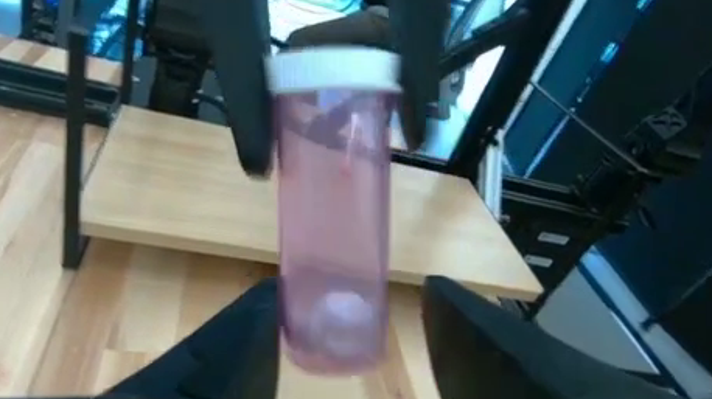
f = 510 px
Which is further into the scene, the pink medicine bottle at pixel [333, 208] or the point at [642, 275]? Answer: The point at [642, 275]
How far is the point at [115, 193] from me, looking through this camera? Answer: About 37.0 cm
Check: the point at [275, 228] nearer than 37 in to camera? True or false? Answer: True
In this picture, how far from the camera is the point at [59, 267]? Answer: About 34.9 cm
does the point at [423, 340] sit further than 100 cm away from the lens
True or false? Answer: False
